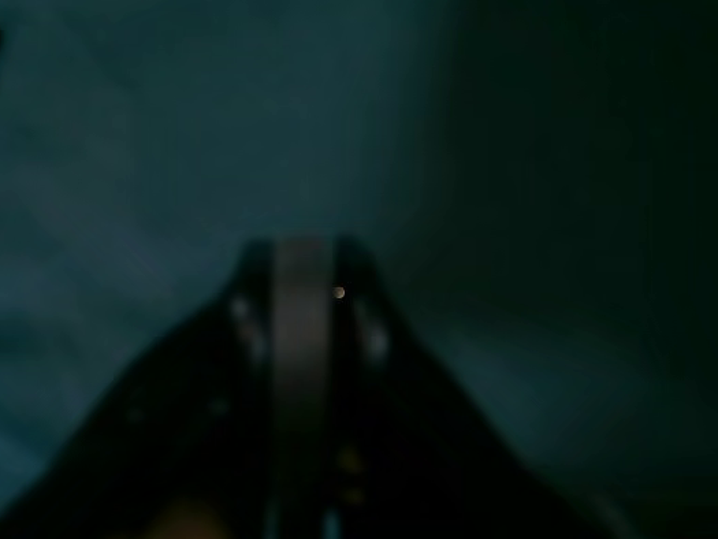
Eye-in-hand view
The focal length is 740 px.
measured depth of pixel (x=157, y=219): 22.9 centimetres
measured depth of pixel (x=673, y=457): 16.7 centimetres
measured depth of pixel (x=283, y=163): 21.1 centimetres
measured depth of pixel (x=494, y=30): 18.8 centimetres
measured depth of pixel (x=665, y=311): 16.9 centimetres
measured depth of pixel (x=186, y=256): 22.4 centimetres
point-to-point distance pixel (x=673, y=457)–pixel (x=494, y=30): 10.8 centimetres
